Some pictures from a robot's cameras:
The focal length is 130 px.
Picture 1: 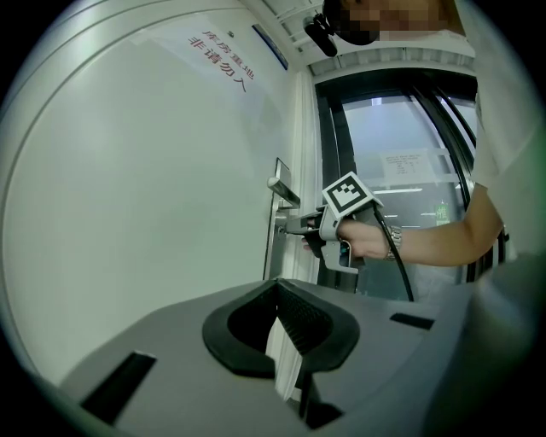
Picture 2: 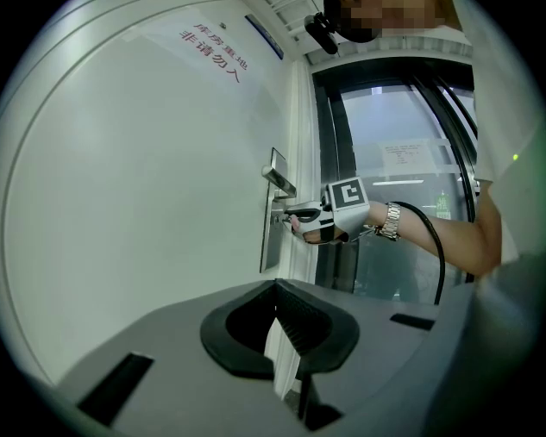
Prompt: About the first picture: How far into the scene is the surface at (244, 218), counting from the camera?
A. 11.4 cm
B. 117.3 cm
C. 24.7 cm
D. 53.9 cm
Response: C

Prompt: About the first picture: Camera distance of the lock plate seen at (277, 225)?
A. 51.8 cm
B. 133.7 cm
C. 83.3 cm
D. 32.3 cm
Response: D

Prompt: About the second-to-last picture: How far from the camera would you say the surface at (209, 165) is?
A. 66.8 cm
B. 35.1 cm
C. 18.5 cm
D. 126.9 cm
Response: C

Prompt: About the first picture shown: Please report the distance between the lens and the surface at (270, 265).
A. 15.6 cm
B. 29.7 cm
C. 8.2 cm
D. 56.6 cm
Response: B

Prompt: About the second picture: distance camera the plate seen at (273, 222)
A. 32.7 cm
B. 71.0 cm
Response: A

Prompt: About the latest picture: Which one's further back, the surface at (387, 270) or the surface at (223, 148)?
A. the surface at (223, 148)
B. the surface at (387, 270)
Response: B

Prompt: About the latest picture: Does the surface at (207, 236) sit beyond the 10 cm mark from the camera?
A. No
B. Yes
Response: B

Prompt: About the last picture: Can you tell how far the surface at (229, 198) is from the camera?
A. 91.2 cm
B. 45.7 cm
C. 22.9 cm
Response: C

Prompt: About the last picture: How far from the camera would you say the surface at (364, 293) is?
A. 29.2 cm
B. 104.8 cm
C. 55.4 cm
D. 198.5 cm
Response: C

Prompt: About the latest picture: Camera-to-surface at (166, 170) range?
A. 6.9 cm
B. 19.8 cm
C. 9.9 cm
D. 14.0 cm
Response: D

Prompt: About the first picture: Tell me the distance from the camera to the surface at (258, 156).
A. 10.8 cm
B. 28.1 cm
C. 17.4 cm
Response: B

